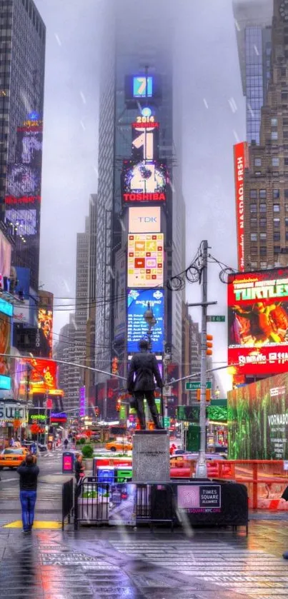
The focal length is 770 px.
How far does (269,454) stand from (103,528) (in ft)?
63.1

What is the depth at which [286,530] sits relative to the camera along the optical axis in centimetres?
1814

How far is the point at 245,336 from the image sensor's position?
5356cm

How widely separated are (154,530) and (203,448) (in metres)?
12.3

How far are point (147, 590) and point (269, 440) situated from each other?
2627 cm

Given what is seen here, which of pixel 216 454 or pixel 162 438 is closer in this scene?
pixel 162 438

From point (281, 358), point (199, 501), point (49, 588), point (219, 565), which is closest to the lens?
point (49, 588)

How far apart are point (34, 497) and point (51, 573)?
5.51 meters

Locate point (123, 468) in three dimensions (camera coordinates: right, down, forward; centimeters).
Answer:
(-80, 651, 2956)

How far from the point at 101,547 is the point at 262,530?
485 centimetres

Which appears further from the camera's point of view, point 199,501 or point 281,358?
point 281,358

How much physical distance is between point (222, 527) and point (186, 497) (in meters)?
1.61

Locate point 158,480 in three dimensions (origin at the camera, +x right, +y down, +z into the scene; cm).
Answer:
(34, 434, 1841)

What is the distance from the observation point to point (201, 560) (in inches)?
531

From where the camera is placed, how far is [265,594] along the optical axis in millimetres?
10508

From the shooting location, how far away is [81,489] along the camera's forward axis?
59.3ft

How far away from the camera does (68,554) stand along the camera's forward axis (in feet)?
45.5

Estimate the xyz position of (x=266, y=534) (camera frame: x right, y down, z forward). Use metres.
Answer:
(2.77, 5.29, 17.31)

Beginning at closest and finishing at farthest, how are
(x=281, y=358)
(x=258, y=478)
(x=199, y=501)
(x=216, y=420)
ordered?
(x=199, y=501) → (x=258, y=478) → (x=281, y=358) → (x=216, y=420)

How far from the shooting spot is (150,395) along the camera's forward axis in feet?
62.5

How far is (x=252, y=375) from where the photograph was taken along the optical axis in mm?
62000

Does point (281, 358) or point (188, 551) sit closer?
point (188, 551)

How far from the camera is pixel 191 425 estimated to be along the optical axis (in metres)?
32.1
